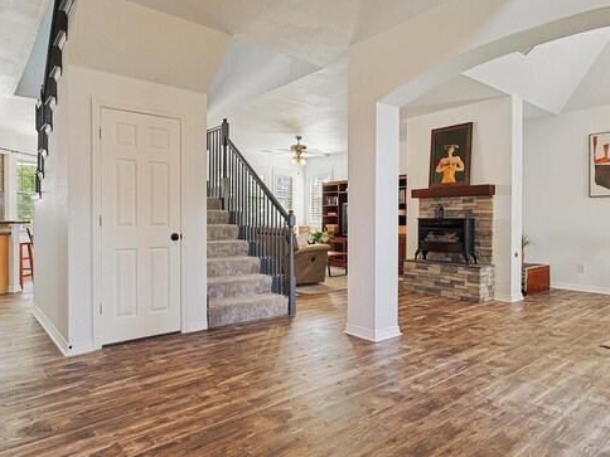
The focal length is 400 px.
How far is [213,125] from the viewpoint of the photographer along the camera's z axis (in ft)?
25.0

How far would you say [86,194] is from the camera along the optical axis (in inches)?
129

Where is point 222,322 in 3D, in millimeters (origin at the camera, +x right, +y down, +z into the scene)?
(-869, 986, 4169)

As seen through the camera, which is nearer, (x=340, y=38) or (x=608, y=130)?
(x=340, y=38)

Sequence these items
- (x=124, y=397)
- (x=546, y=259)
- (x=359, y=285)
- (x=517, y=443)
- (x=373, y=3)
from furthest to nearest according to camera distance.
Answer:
(x=546, y=259), (x=359, y=285), (x=373, y=3), (x=124, y=397), (x=517, y=443)

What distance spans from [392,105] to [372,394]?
2.54 meters

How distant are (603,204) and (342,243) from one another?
5.14m

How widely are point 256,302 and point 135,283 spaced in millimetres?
1347

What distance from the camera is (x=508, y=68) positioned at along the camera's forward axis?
203 inches

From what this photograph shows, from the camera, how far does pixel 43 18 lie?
3.51m

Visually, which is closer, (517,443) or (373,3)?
(517,443)

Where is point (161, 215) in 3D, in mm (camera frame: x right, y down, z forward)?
(-1360, -120, 3739)

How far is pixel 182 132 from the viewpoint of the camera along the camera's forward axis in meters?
3.83

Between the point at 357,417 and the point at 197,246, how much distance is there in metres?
2.34

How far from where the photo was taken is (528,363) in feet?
10.5

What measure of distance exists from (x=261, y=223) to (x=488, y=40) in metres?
3.23

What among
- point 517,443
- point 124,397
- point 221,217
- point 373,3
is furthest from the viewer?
point 221,217

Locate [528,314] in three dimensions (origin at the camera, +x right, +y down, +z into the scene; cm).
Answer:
(262, 100, 485)

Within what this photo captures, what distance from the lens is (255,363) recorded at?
10.2ft

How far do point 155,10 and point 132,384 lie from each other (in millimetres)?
2826

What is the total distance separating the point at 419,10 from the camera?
3.23 metres

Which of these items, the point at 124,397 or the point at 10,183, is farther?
the point at 10,183

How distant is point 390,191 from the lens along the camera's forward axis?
3813mm
